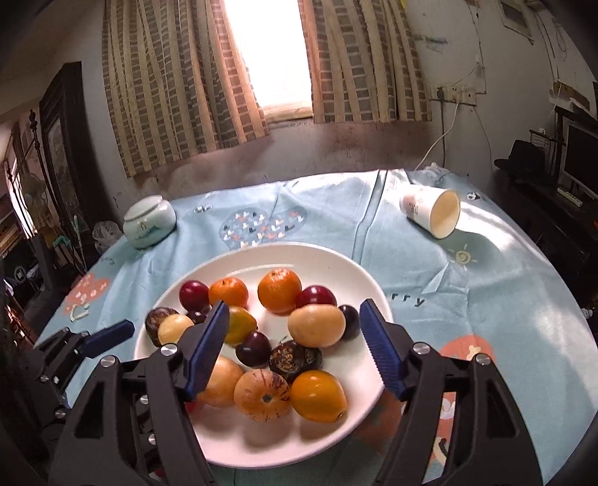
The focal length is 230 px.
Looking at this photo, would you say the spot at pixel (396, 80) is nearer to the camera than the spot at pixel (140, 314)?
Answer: No.
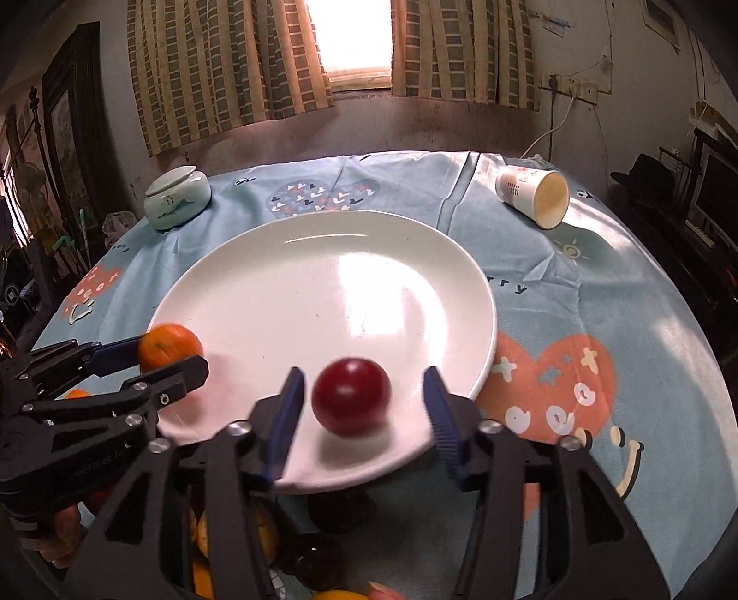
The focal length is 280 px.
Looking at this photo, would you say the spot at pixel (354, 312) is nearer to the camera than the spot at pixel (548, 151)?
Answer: Yes.
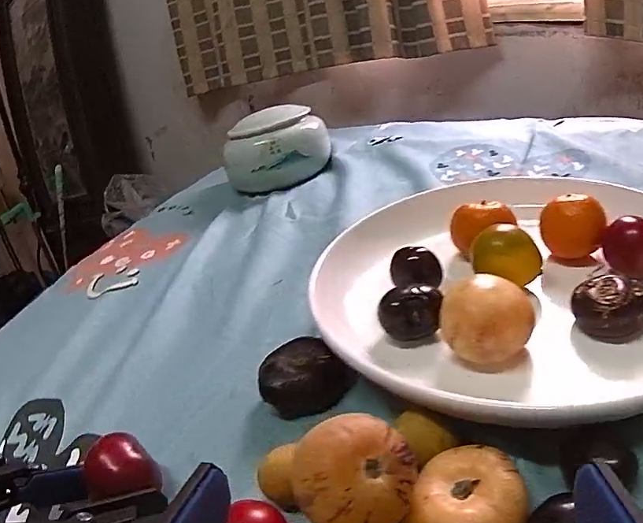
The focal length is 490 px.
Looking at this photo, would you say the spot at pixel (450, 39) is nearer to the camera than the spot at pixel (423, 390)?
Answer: No.
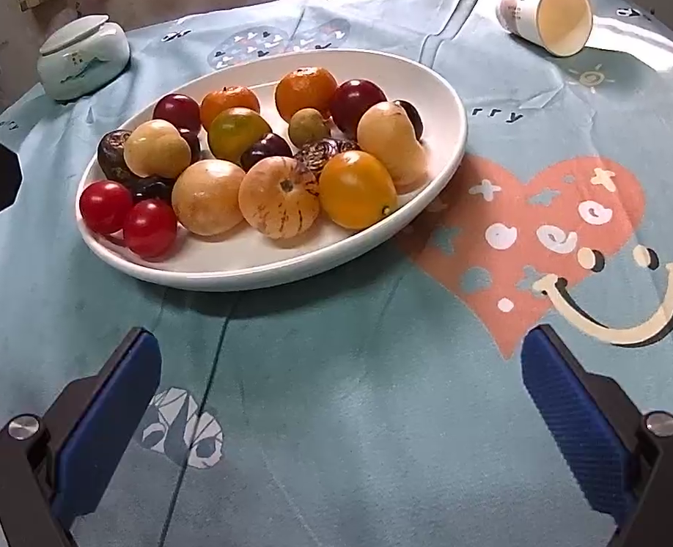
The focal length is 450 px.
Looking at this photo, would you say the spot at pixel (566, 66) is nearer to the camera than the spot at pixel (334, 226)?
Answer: No.
